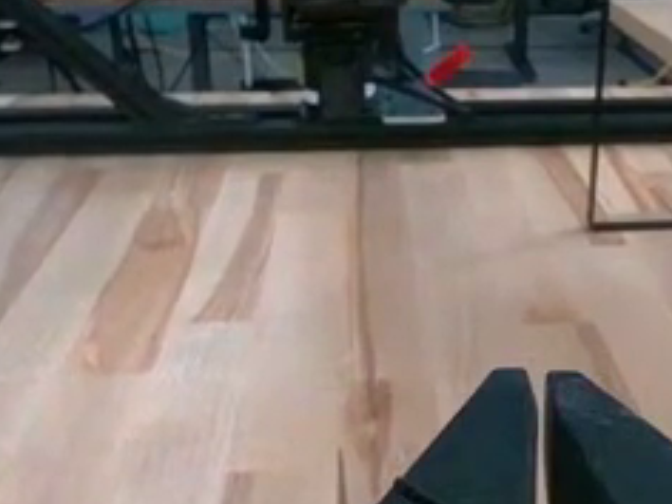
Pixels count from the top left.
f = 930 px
1. Give me the range from the camera to the surface at (662,86).
0.809 m
2. Distance of the surface at (559,294) from the lens?
0.501 m
3. what is distance of the surface at (303,283) to the camera
0.532 m
4. Check which of the surface at (391,183) and the surface at (354,363) is farther from the camera.
the surface at (391,183)
5. Which one's nearer, the surface at (613,502) or the surface at (647,203)?
the surface at (613,502)
